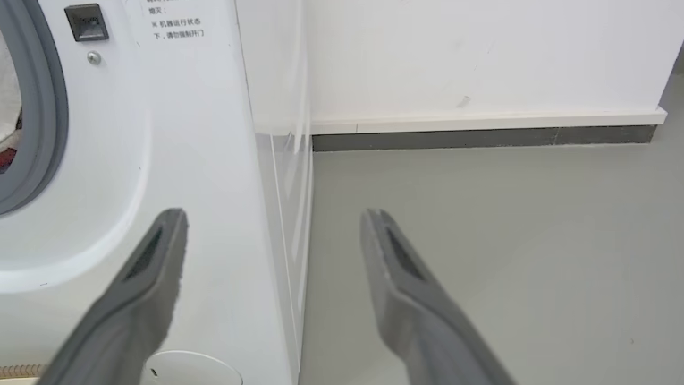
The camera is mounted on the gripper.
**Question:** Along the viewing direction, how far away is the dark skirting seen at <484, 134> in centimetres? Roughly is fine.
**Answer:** 97

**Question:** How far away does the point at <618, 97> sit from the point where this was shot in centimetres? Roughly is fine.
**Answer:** 92

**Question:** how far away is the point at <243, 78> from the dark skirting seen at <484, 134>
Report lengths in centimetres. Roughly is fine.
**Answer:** 79

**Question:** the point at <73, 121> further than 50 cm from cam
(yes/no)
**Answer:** no

